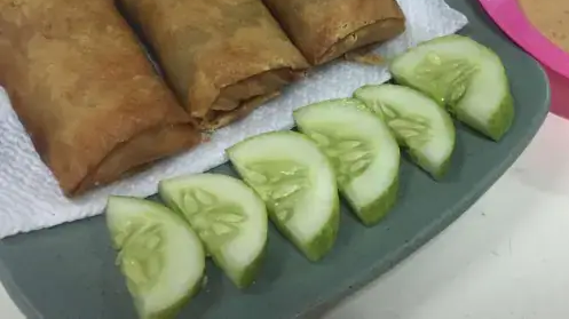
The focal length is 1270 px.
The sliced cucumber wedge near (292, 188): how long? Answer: 4.8 cm.
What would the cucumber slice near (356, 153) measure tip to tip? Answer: 4.7 cm.
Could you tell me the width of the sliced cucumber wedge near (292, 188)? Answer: 2.8 cm.
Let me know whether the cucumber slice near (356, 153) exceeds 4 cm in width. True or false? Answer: False.
